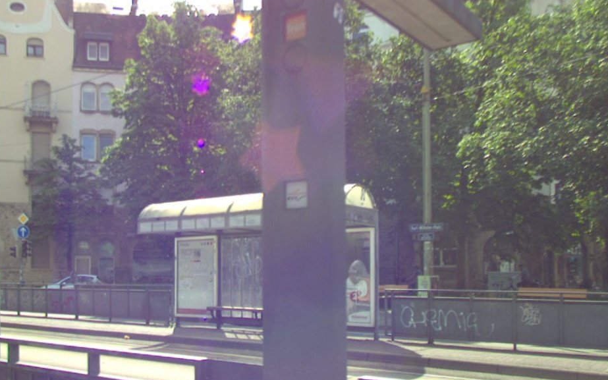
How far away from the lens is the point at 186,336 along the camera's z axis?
13006 mm

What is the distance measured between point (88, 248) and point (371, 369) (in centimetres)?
3615

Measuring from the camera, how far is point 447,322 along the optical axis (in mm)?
12043

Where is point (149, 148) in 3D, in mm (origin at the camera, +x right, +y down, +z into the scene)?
(-6680, -1786, 28083)

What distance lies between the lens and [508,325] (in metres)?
11.5

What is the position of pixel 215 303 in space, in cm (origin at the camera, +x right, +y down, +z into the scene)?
(-202, 250, 1467)

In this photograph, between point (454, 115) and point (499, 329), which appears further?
point (454, 115)

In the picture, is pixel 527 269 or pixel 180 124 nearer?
pixel 180 124

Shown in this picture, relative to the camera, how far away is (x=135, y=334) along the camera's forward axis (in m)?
13.5

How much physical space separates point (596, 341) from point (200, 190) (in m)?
18.9

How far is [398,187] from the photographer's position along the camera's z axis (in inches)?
988

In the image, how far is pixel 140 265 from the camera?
142ft

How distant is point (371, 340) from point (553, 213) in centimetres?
1563

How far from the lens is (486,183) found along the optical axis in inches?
982

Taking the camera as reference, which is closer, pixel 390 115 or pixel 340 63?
pixel 340 63

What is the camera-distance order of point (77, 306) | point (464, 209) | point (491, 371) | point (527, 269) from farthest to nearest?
1. point (527, 269)
2. point (464, 209)
3. point (77, 306)
4. point (491, 371)

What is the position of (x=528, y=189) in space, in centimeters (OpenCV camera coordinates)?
(828, 5, 2657)

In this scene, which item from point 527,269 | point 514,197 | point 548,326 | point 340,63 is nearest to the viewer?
point 340,63

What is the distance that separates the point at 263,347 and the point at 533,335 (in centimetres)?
446

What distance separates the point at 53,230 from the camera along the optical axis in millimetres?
38170

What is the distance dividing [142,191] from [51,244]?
17736mm

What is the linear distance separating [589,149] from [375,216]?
792cm

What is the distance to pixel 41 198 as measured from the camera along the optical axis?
124 feet
